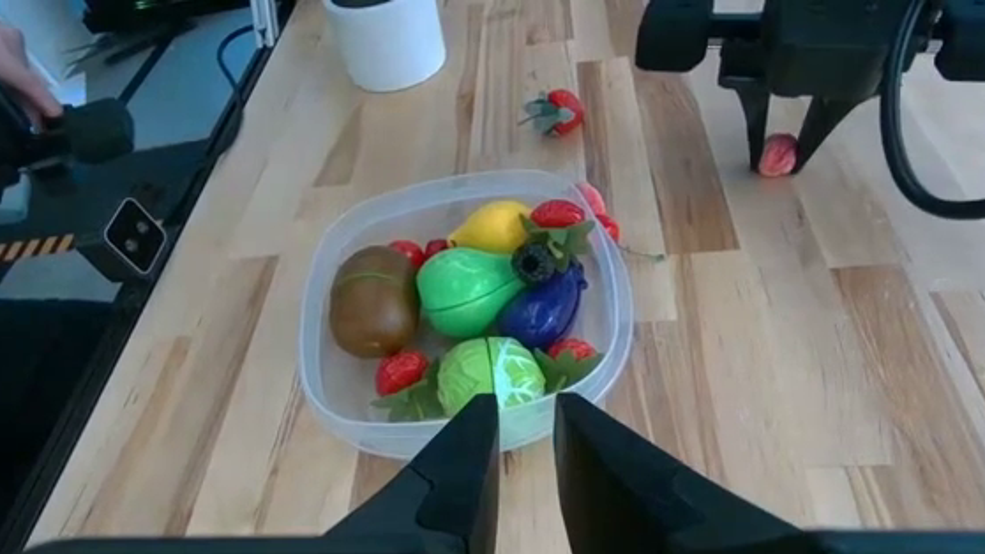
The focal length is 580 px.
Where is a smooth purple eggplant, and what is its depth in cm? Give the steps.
Pixel: (535, 316)
Opposite edges: (532, 288), (564, 334)
Size in the image = √((564 - 532)² + (334 - 288)²) = 56 px
Physical size ≈ 2.8 cm
Distance from the camera = focal length × physical size / size in the image = 580 × 2.8 / 56 = 29.0 cm
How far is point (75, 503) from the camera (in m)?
0.321
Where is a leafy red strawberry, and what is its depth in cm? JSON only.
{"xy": [563, 214], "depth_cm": 30.6}
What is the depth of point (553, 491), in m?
0.280
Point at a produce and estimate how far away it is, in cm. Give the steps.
Pixel: (375, 302)
Opposite edges: (373, 247), (373, 357)
Size in the image = 357 - 247 = 110 px
Physical size ≈ 6.2 cm
Distance from the camera = focal length × physical size / size in the image = 580 × 6.2 / 110 = 32.7 cm
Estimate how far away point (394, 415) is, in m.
0.305
